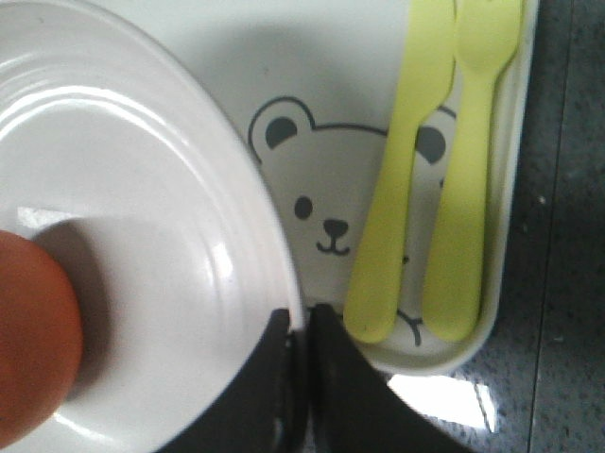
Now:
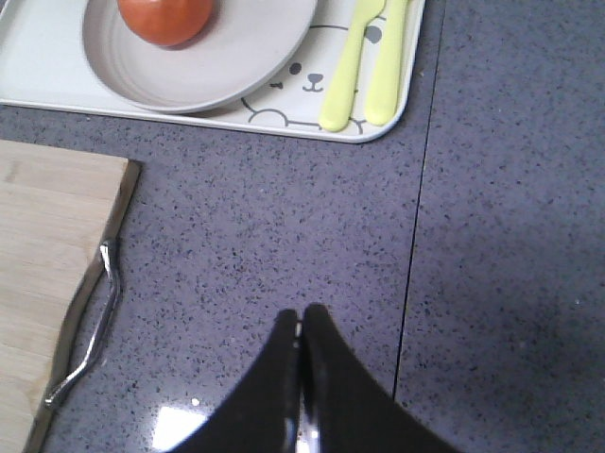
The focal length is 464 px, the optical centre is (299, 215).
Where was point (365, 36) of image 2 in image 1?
[416, 148]
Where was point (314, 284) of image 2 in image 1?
out of view
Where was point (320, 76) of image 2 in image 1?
[344, 227]
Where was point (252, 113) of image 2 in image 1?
hidden
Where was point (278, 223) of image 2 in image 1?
out of view
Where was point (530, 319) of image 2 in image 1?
out of view
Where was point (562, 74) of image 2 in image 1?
out of view
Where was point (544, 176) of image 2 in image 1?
out of view
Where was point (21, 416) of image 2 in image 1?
out of view
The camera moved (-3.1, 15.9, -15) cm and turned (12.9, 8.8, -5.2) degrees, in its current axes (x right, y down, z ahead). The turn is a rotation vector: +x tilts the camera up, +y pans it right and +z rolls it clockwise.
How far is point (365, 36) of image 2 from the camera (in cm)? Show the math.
Same point in image 1: (416, 148)
Lens distortion: small
Without the rotation = (416, 148) rotated by (-12.9, -8.8, 5.2) degrees = (343, 261)
Shift in y = 261 - 36 = 225 px
Pixels from centre = 261 - 215 = 46 px
Depth = (focal length × move down - pixels from centre × move ahead) / shift = (464 × 15.9 - 46 × (-15)) / 225 = (7377.6 - (-690)) / 225 = 8067.6 / 225 = 35.9 cm
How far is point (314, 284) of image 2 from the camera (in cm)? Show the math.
Same point in image 1: out of view, so can't triangulate
Depth by eye ≈ 30.7 cm
